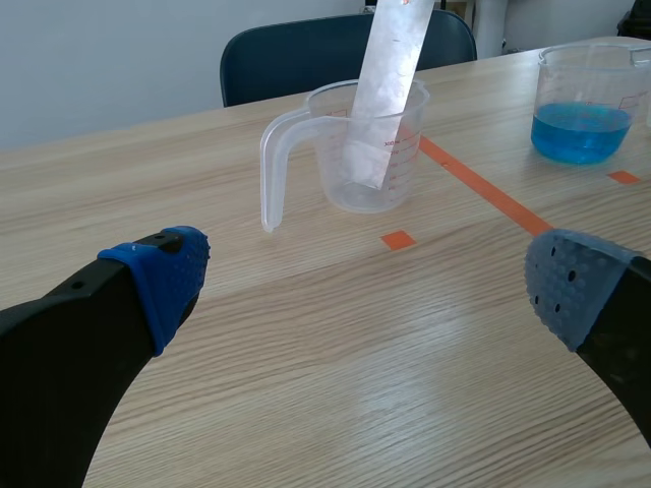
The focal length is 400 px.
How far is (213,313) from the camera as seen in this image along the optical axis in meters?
0.257

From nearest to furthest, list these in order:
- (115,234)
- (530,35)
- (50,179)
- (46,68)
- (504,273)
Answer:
(504,273)
(115,234)
(50,179)
(46,68)
(530,35)

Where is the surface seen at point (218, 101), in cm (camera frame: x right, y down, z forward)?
(-36.0, -48.8, 129.4)

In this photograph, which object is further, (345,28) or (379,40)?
(345,28)

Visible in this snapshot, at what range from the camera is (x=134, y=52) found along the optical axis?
1035 millimetres

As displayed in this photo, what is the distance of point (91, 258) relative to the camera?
31.3cm

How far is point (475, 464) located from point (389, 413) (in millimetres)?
43

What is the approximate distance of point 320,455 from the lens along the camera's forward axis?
0.594ft

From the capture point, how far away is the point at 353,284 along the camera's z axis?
0.268 m

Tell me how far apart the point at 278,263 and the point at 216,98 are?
1161 mm

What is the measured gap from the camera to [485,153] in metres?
0.404

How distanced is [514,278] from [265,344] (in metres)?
0.164

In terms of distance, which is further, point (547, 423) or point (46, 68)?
point (46, 68)

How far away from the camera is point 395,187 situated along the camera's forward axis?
31.3 cm

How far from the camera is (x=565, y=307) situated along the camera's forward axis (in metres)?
0.095

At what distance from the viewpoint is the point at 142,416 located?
0.203 m

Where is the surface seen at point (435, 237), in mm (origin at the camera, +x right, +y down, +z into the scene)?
(80, -10, 301)

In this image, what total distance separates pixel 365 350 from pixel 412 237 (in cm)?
11.1

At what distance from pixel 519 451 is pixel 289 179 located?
0.295 meters

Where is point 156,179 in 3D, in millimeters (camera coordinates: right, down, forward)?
(-180, -75, 414)

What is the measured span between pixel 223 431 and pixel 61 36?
105.9cm

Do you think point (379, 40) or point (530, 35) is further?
point (530, 35)

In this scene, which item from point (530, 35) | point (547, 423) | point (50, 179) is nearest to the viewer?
point (547, 423)
